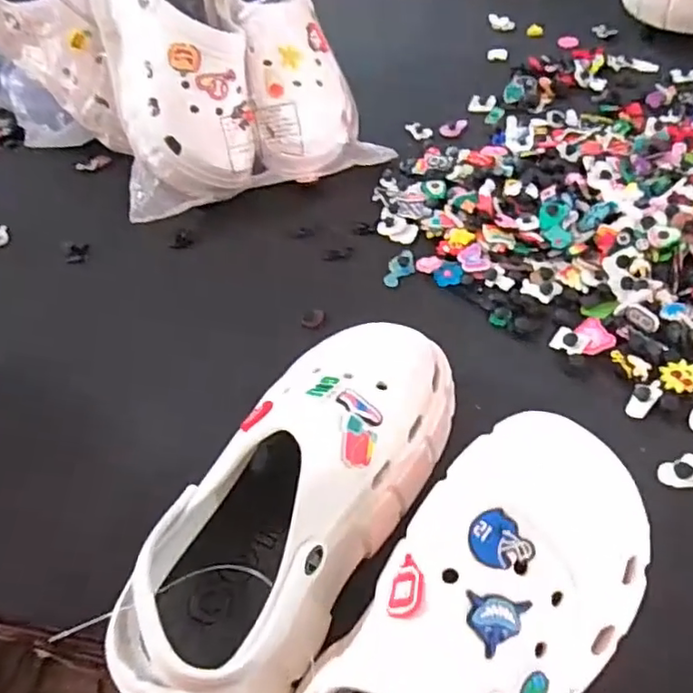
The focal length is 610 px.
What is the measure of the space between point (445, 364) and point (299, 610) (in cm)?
17.7

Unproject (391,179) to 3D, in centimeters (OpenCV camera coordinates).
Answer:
(4.9, -17.3, 62.6)

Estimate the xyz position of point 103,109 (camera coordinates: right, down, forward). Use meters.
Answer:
(-0.249, -0.247, 0.668)

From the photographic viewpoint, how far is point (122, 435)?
2.802 ft

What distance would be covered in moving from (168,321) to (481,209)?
0.521 metres

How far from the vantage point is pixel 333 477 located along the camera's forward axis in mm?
325

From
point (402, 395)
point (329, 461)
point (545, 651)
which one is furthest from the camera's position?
point (402, 395)

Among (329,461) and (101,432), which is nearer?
(329,461)

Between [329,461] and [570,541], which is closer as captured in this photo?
[570,541]

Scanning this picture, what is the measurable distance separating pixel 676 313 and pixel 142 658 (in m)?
0.423

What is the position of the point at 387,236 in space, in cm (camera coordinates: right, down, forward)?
(4.2, -10.5, 57.7)

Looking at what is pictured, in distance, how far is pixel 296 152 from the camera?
1.986 ft

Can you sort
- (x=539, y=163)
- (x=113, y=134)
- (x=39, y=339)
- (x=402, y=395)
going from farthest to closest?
(x=39, y=339) → (x=113, y=134) → (x=539, y=163) → (x=402, y=395)

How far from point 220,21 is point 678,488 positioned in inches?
23.22

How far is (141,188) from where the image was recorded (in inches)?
23.51

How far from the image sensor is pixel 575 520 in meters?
0.266

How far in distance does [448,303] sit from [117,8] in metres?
0.421

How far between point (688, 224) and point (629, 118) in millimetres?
198

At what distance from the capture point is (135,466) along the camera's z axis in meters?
0.872

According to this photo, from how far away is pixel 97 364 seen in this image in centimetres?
82.9

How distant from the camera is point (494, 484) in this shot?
0.291 metres

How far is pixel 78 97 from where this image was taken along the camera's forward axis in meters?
0.675

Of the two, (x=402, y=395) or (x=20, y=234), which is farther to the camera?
(x=20, y=234)
